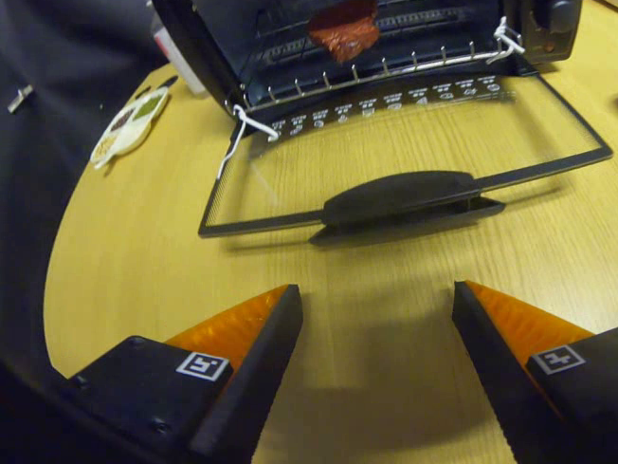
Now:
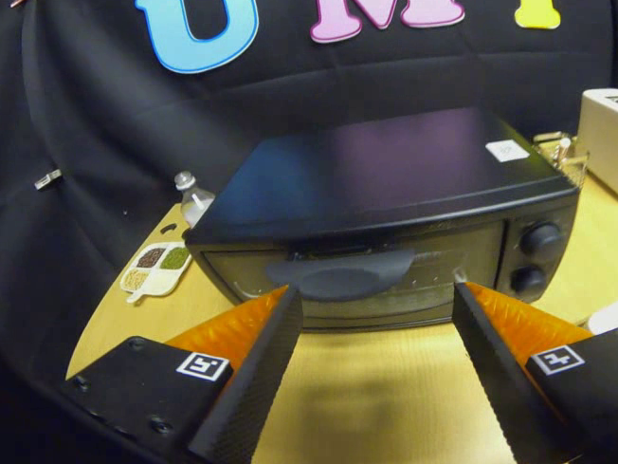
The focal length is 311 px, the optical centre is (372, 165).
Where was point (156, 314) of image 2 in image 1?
[126, 174]
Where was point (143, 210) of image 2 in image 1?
[119, 93]
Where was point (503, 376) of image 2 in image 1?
on the gripper
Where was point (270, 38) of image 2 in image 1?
out of view
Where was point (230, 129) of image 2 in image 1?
out of view
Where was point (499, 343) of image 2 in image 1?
on the gripper
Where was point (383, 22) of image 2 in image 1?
out of view
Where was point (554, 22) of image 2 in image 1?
out of view
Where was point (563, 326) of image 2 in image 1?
on the gripper
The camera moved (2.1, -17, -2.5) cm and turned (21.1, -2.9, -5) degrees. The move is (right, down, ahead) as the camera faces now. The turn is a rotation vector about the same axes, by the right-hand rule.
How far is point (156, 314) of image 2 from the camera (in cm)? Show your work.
Match in image 1: (126, 174)
Lens distortion: too large to triangulate
Depth by eye ≈ 34.2 cm
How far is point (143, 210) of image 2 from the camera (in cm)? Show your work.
Match in image 1: (119, 93)
Lens distortion: too large to triangulate
Depth by eye ≈ 69.4 cm
